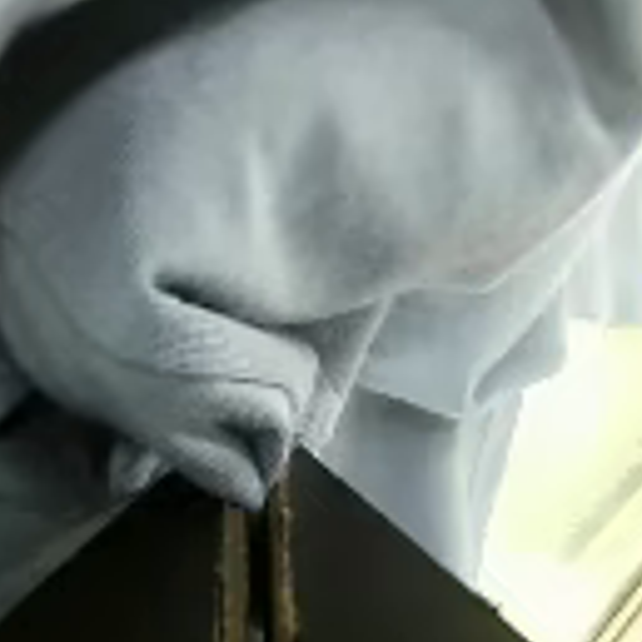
[request] From this vantage point, how far off is the spot at pixel (x=639, y=440), in cm? Answer in a sentence.
[reply] I'd say 49.6 centimeters.
[request] How much distance separates the camera from the spot at pixel (x=559, y=415), in cm? Answer in a sentence.
[reply] It's 41.8 centimeters away.
[request] Of the spot at pixel (x=639, y=544) and the spot at pixel (x=559, y=554), which lies nearer to the camera? Answer in a sentence.
[reply] The spot at pixel (x=559, y=554) sits closer.
[request] What's the 3D distance the spot at pixel (x=589, y=520) to the spot at pixel (x=619, y=425), in cm? Tell me briefly.
[reply] About 3.8 centimeters.
[request] How far from the camera would you say the spot at pixel (x=619, y=485) is, in cm? Tell me briefly.
[reply] Estimated at 48.7 centimeters.
